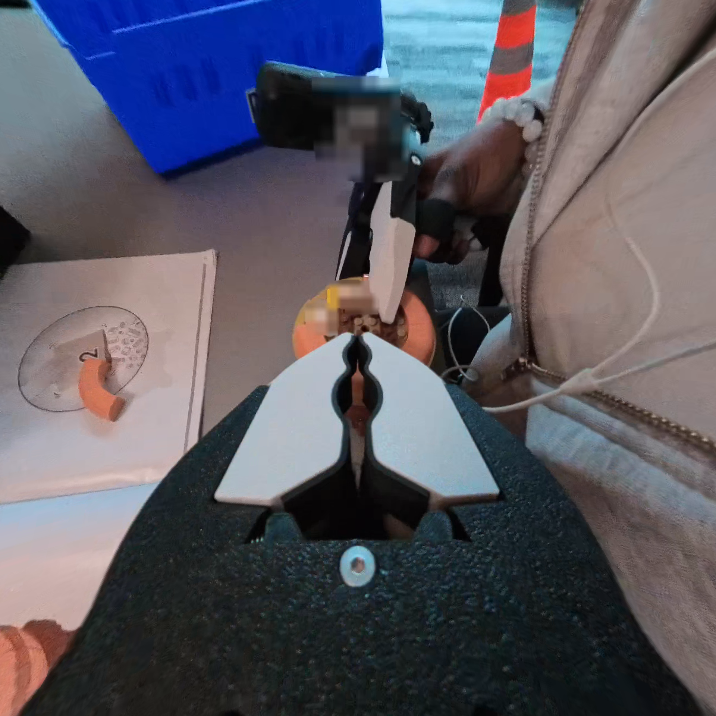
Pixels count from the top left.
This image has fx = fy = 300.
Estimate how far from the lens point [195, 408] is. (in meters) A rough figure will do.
Maybe 0.22 meters.
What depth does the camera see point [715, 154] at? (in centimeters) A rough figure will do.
About 10 centimeters.
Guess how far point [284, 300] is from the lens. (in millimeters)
Roughly 259 millimeters from the viewpoint.
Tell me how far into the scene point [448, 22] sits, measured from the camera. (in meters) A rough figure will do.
Approximately 2.08 meters.
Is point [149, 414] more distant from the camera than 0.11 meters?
yep
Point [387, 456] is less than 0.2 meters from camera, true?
yep
